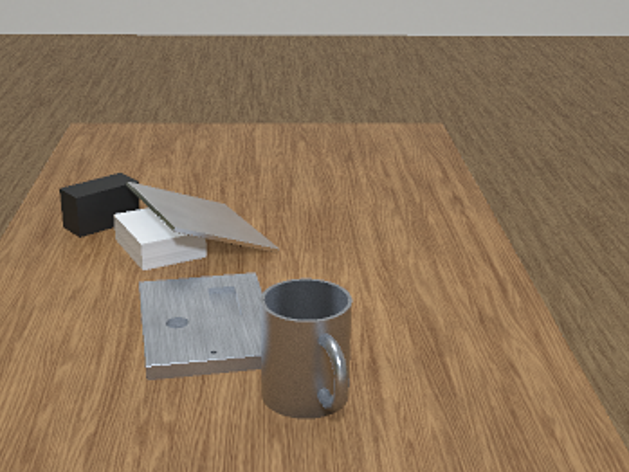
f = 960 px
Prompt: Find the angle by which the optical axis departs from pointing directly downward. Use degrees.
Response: 66

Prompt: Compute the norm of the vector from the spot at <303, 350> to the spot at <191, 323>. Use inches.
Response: 6.4

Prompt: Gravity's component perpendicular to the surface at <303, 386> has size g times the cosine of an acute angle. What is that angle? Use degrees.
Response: 90

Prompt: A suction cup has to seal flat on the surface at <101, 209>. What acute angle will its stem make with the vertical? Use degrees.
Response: 90

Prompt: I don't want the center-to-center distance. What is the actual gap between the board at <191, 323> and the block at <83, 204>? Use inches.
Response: 6.0

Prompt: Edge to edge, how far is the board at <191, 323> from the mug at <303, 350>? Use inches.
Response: 0.3

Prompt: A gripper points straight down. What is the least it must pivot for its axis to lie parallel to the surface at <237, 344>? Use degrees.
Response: 90

